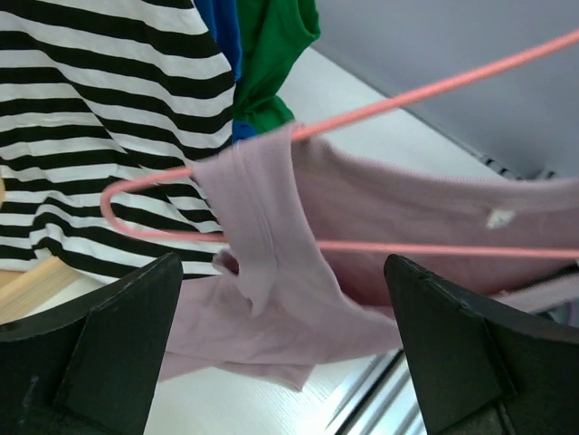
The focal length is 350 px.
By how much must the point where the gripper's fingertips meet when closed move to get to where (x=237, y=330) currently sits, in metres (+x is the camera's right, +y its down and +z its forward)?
(-0.063, 0.113, 0.277)

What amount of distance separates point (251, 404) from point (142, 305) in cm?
34.5

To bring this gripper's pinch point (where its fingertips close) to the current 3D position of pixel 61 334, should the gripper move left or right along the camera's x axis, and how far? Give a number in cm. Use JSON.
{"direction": "left", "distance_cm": 4.6}

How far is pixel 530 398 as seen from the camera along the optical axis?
6.5 cm

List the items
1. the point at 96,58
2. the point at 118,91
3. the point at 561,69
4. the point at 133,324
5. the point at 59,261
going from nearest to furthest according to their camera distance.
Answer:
the point at 133,324, the point at 96,58, the point at 118,91, the point at 59,261, the point at 561,69

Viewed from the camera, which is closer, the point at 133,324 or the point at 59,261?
the point at 133,324

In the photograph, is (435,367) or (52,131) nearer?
(435,367)

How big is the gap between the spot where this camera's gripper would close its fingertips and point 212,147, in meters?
0.252

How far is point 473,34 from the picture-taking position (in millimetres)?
597

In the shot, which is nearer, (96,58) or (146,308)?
(146,308)

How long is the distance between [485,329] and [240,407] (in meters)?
0.386

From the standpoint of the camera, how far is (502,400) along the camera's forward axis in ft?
0.237

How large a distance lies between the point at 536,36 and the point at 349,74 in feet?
1.063

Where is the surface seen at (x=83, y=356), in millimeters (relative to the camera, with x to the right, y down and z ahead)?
(-48, 31, 80)

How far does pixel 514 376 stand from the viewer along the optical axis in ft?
0.225

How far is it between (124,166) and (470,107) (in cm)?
62.2

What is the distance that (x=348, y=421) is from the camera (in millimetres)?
404

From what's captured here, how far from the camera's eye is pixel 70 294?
447mm

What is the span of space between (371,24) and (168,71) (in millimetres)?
558

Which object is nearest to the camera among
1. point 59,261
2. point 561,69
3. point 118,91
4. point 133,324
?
point 133,324

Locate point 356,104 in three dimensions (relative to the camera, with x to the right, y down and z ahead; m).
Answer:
(0.129, -0.227, 0.688)

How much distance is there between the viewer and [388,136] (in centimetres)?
65.3

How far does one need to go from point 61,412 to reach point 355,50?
840 mm

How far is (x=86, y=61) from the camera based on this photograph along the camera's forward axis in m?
0.341

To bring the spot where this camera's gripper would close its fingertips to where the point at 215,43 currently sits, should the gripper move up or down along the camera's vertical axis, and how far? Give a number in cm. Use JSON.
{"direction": "up", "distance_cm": 16.9}

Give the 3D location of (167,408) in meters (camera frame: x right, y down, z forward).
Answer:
(-0.138, 0.210, 0.392)

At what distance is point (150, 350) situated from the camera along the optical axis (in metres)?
0.118
